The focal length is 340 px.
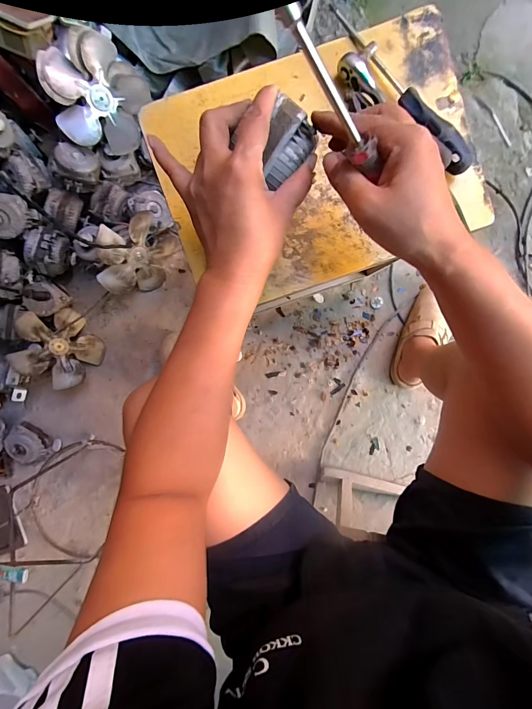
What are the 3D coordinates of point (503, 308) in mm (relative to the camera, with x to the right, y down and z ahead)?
(172, -33, 241)

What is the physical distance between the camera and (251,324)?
807 millimetres

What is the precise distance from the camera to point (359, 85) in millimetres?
339

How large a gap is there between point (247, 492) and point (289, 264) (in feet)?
0.842

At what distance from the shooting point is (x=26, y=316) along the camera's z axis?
2.369 ft

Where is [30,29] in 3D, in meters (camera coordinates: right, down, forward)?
(-0.413, -0.570, 0.589)

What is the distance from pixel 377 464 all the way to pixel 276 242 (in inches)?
26.91

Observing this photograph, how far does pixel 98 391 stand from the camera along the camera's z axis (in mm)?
828

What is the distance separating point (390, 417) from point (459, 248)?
623 millimetres

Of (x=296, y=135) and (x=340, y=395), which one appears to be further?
(x=340, y=395)

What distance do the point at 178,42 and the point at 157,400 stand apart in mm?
764

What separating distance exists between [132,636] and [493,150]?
1.046 metres

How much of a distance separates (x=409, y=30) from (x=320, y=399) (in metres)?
0.633

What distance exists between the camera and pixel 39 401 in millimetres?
824

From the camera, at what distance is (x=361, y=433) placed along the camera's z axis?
2.615ft

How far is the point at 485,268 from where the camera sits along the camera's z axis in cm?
23.8

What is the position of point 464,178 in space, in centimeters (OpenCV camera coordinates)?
(21.8, -19.3, 36.7)

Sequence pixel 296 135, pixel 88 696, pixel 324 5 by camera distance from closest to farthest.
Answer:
pixel 88 696 < pixel 296 135 < pixel 324 5

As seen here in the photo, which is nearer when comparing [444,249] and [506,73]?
[444,249]

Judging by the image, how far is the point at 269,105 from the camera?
9.96 inches

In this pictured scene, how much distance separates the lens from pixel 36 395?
0.820 m

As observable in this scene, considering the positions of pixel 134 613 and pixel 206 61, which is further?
pixel 206 61

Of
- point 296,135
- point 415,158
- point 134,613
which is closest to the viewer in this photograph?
point 134,613
